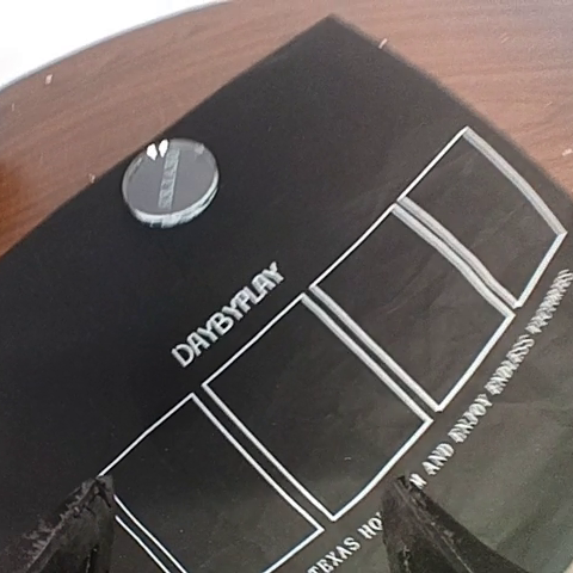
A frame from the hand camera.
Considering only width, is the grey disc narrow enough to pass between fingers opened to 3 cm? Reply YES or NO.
NO.
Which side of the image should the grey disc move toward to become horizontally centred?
Right.
